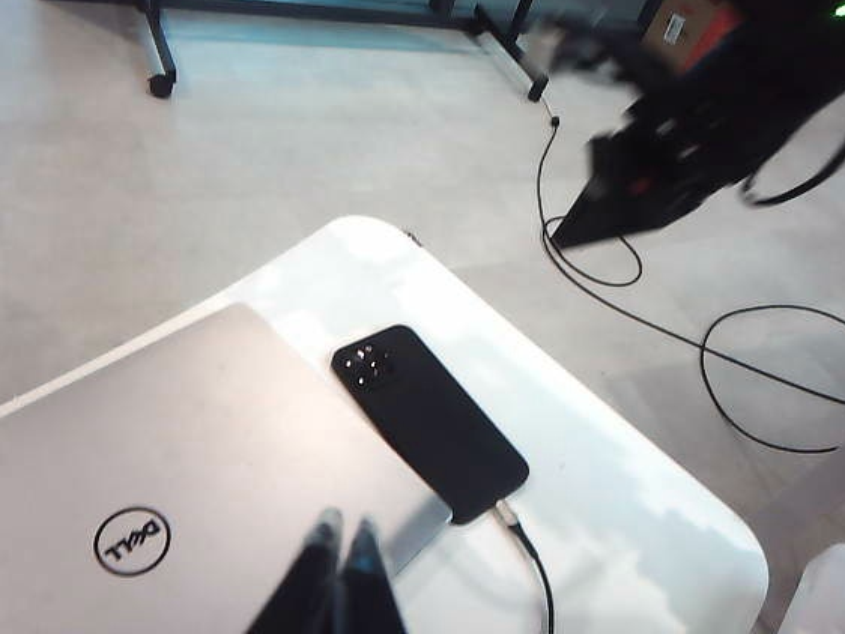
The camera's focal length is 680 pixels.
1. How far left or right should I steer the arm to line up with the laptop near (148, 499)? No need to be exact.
The TCP must translate sideways to align with the laptop near (148, 499), by 15 centimeters to the left.
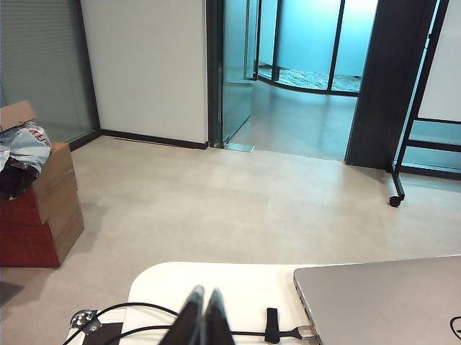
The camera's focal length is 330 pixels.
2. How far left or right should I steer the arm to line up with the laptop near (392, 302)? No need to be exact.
The TCP must translate sideways to align with the laptop near (392, 302), by 19 centimeters to the right.
